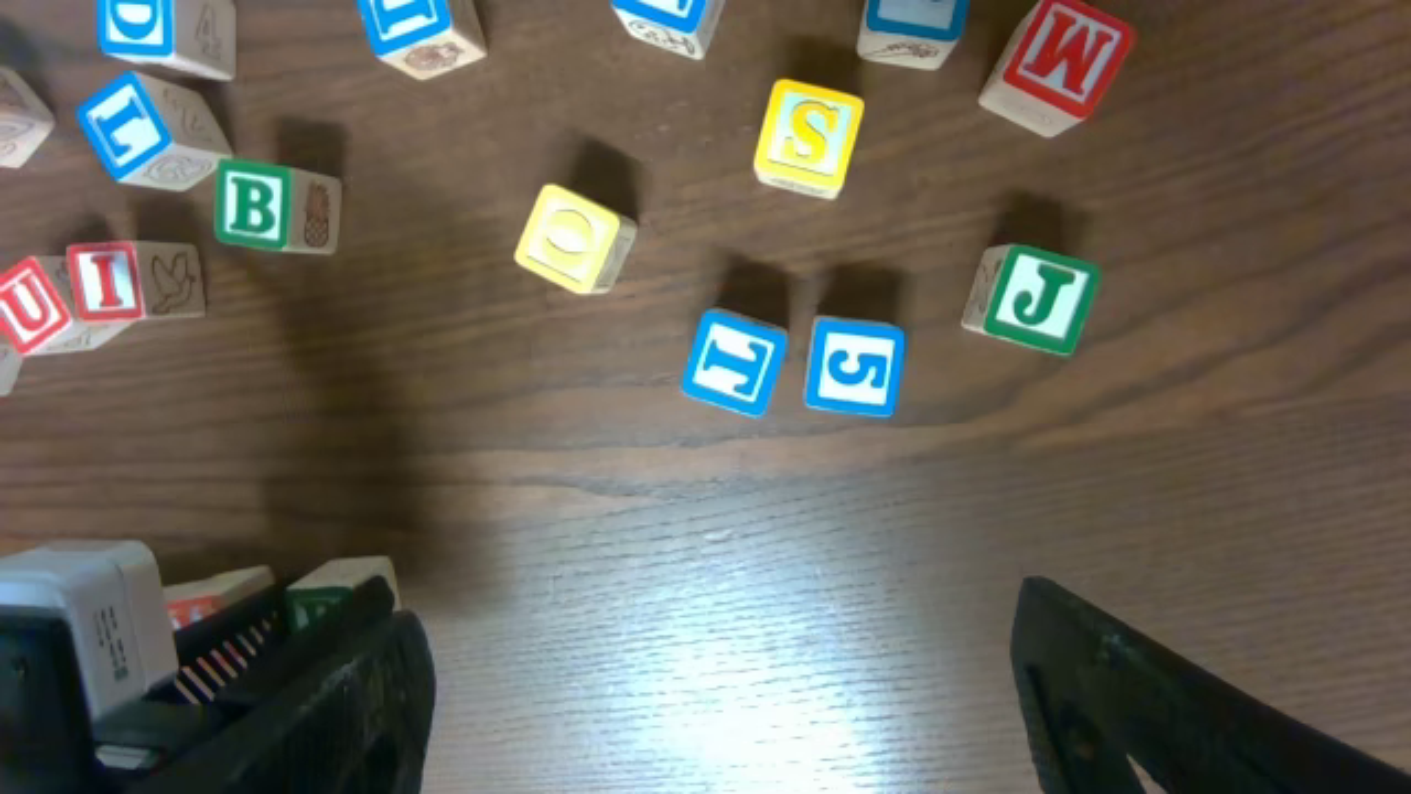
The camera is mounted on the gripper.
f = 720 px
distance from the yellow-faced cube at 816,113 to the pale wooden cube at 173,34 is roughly 0.231 m
